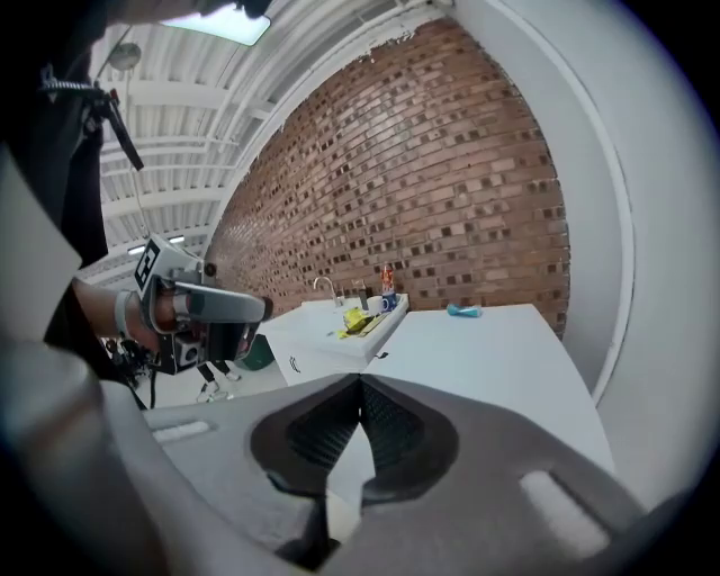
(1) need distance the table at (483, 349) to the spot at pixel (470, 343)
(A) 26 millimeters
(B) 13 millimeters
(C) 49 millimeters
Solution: (C)
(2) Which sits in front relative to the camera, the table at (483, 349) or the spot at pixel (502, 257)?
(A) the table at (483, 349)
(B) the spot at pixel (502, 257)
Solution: (A)
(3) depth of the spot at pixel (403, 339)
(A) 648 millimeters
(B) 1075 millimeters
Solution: (A)
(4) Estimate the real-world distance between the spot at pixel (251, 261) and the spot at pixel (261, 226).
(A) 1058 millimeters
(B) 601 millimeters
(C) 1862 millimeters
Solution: (B)
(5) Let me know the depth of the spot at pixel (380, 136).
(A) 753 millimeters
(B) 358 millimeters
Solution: (A)
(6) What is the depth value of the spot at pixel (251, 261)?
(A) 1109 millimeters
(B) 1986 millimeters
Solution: (B)
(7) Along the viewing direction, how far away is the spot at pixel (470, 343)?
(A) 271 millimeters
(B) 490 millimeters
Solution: (B)
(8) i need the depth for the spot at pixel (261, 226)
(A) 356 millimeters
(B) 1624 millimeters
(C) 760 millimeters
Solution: (B)
